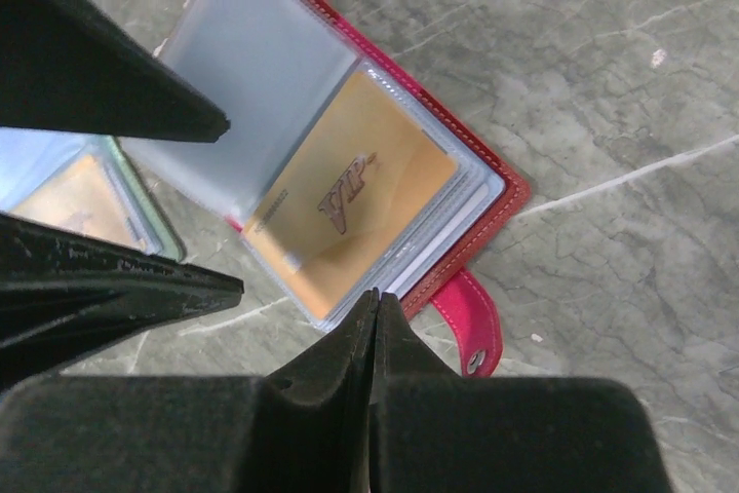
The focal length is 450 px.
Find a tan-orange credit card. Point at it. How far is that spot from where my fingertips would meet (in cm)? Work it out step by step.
Where the fingertips would meet: at (378, 300), depth ~ 14.9 cm
Tan-orange credit card: at (367, 169), depth ~ 16.8 cm
Ahead = object depth - fingertip depth = 16.8 - 14.9 = 1.9 cm
Right of the fingertips ~ -0.5 cm
Down from the fingertips ~ -4.7 cm
Distance = sqrt(ahead**2 + right**2 + down**2) = sqrt(1.9**2 + (-0.5)**2 + (-4.7)**2) = 5.1 cm
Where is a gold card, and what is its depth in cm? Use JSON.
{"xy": [75, 204], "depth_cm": 23.6}
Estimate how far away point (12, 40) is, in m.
0.130
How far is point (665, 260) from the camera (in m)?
0.157
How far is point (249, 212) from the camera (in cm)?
20.2
